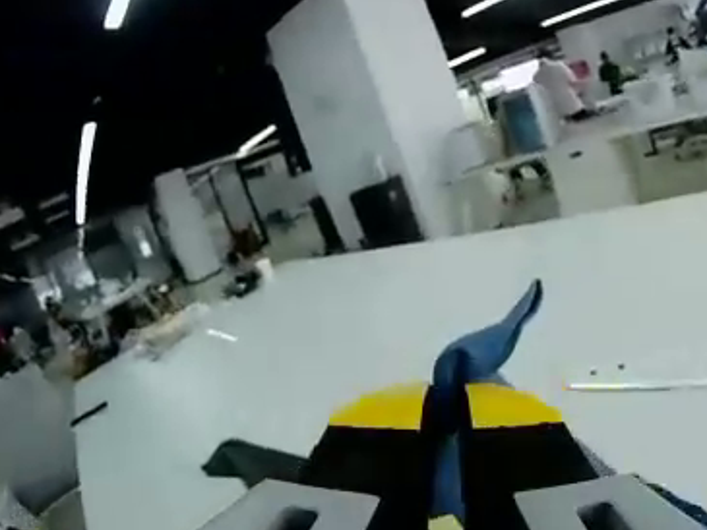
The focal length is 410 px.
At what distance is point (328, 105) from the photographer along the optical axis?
3.175 m

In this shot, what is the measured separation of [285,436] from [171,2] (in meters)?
3.387

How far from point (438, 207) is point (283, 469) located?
8.966 feet

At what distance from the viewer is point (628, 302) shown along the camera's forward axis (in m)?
0.487

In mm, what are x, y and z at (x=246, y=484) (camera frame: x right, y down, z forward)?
(-159, 301, 494)

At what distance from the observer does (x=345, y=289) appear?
1175mm

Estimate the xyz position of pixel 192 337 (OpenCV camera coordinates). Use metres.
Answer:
(-0.564, 0.261, 1.340)

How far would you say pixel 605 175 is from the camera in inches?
76.13

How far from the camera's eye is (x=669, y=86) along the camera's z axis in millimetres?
1501

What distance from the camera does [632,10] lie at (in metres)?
4.880

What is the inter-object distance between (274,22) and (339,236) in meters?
2.206

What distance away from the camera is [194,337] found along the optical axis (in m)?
1.325

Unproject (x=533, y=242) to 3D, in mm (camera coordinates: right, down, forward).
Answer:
(413, -46, 884)

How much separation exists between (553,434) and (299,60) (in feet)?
11.949

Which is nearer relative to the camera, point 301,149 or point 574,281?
point 574,281

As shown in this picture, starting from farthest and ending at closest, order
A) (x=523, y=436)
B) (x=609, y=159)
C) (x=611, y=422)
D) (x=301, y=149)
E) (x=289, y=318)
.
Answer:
(x=301, y=149)
(x=609, y=159)
(x=289, y=318)
(x=611, y=422)
(x=523, y=436)

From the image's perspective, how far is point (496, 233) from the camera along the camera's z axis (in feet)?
3.480

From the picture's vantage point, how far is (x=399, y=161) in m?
2.905

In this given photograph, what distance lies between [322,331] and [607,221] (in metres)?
0.692

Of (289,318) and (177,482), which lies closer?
(177,482)

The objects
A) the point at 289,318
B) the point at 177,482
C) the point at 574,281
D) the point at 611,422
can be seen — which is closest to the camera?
the point at 611,422

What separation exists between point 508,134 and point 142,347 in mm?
2278
